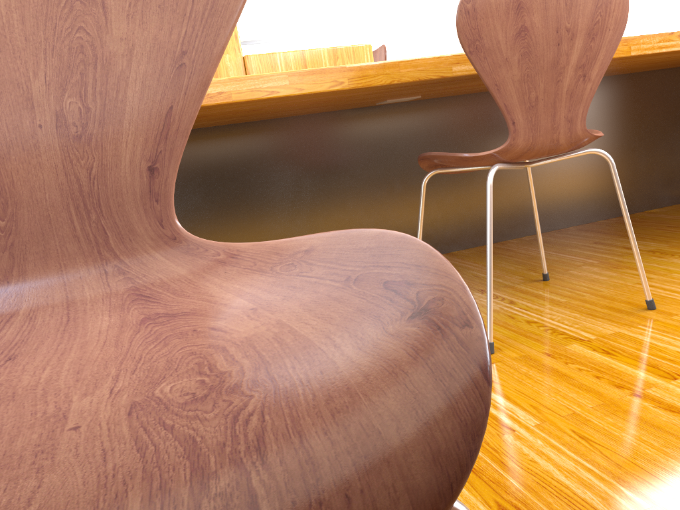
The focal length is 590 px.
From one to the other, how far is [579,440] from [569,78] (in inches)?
28.0

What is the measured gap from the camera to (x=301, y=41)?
21.6 feet

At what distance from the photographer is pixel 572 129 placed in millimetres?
1210

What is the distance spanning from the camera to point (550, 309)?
4.55 feet

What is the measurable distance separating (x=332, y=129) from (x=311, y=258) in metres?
1.67

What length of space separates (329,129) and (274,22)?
5042 millimetres

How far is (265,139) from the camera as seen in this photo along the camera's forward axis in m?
1.90

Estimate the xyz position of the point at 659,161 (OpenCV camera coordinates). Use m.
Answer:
(1.31, -0.39, 2.42)

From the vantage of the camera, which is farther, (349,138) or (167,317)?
(349,138)

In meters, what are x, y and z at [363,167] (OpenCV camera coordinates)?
(0.08, -0.30, 2.02)

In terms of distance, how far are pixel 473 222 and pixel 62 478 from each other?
6.90 ft

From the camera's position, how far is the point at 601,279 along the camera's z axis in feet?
5.15

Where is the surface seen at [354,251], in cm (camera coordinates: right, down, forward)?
(1, 0, 32)

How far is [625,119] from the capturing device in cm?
233

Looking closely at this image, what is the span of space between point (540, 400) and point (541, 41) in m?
0.67

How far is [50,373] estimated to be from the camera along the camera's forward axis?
0.90 feet

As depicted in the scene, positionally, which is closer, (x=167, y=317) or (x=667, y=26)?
(x=167, y=317)

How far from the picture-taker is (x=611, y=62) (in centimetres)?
154

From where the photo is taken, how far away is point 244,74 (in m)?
2.08

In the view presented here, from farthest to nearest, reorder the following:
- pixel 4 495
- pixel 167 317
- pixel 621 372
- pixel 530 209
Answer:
pixel 530 209
pixel 621 372
pixel 167 317
pixel 4 495

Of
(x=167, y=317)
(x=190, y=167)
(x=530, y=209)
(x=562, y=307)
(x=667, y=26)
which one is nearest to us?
(x=167, y=317)

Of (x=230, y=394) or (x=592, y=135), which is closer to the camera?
(x=230, y=394)

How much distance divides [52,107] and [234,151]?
59.9 inches
